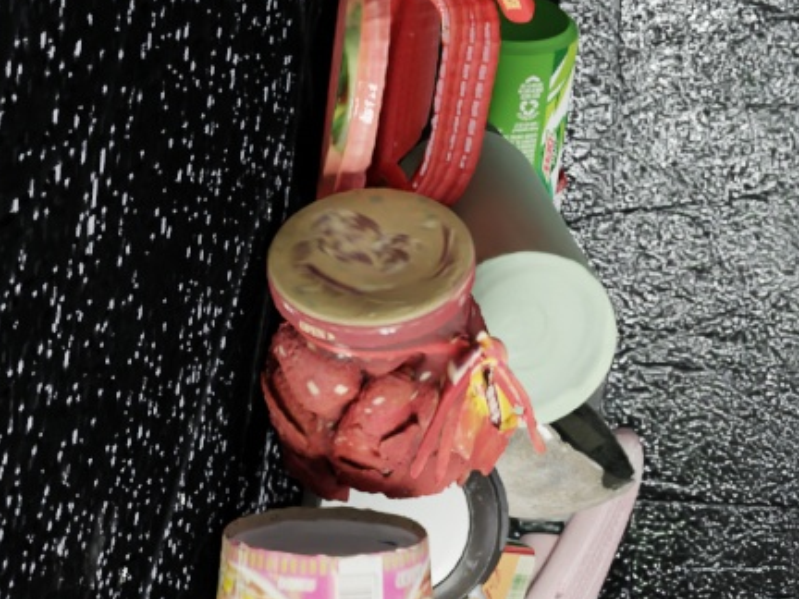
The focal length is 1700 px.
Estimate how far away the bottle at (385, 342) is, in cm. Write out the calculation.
Edges: (400, 190), (400, 498)
Actual size across the view ≈ 10.9 cm
Size in the image = 498 - 190 = 308 px
Depth = focal length × actual size / size in the image = 1700 × 10.9 / 308 = 60.2 cm
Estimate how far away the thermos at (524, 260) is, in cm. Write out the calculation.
Edges: (474, 167), (599, 391)
Actual size across the view ≈ 11.5 cm
Size in the image = √((599 - 474)² + (391 - 167)²) = 257 px
Depth = focal length × actual size / size in the image = 1700 × 11.5 / 257 = 76.1 cm
